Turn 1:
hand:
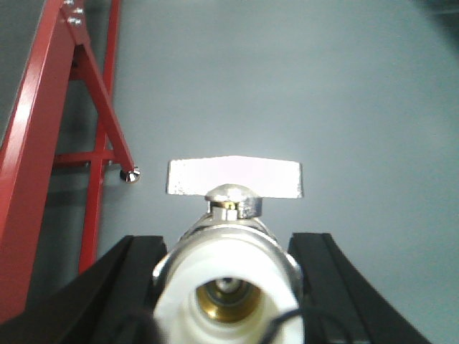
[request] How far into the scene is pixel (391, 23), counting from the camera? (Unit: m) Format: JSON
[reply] {"result_m": 1.95}
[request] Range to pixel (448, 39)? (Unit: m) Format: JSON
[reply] {"result_m": 1.88}
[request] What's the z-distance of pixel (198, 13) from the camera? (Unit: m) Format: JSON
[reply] {"result_m": 1.96}
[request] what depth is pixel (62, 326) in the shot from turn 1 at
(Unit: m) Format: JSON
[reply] {"result_m": 0.08}
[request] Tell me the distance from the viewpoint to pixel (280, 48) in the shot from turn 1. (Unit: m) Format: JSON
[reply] {"result_m": 1.80}
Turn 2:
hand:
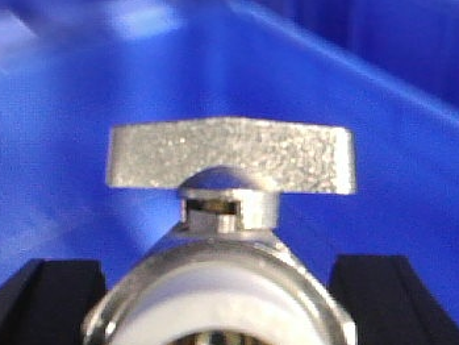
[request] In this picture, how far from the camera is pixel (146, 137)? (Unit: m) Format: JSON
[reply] {"result_m": 0.13}
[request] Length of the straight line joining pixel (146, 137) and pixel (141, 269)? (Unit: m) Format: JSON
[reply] {"result_m": 0.04}
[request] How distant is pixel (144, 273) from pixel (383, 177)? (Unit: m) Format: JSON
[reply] {"result_m": 0.34}
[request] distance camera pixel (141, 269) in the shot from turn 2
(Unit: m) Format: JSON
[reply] {"result_m": 0.11}
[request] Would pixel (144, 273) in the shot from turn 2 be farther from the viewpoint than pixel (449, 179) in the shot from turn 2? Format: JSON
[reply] {"result": false}
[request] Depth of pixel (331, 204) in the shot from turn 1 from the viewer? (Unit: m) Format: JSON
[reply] {"result_m": 1.27}
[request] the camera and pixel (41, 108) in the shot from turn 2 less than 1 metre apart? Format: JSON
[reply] {"result": true}
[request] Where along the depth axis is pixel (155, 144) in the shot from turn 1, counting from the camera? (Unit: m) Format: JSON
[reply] {"result_m": 1.41}
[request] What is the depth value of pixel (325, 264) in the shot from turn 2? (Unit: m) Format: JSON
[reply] {"result_m": 0.49}
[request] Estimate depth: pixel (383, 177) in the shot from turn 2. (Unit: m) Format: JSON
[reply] {"result_m": 0.43}
